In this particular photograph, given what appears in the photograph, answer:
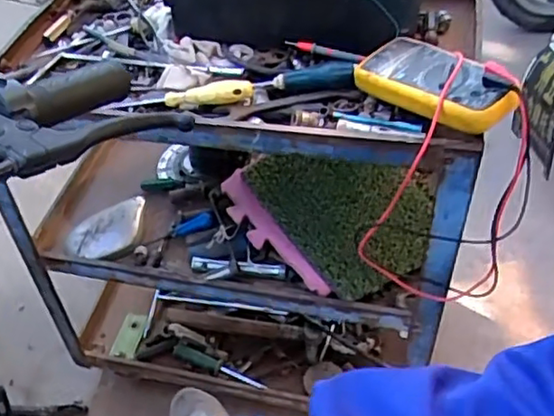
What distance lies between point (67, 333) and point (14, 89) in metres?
0.808

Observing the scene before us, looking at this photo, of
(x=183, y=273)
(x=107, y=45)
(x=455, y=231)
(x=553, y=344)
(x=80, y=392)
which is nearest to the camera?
(x=553, y=344)

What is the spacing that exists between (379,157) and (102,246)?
1.634 feet

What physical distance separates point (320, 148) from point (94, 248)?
0.456 m

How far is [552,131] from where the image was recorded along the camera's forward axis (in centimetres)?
140.3

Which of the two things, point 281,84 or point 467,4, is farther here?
point 467,4

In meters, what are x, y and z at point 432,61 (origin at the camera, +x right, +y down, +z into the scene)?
(0.171, -0.163, 0.714)

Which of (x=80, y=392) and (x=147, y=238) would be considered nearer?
(x=147, y=238)

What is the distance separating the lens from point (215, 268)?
96.1 centimetres

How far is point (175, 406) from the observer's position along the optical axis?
3.397 feet

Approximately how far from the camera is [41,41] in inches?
34.72

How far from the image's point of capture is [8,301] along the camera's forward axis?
132.8 cm

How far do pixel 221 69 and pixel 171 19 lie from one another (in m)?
0.126

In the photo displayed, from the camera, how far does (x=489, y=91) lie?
2.158ft

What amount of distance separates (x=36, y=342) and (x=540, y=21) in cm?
171.6

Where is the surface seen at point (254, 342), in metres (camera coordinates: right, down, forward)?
(-0.044, 0.252, 1.187)

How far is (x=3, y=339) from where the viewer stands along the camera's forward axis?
125.9cm

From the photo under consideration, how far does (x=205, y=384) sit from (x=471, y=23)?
735 millimetres

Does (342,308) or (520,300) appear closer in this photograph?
(342,308)

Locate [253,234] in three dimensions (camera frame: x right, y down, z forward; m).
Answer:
(-0.037, 0.041, 0.974)

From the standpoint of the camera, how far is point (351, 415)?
1.197 ft

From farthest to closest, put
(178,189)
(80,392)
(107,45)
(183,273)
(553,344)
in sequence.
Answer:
(80,392) > (178,189) > (183,273) > (107,45) > (553,344)

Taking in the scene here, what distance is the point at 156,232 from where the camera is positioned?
40.99 inches
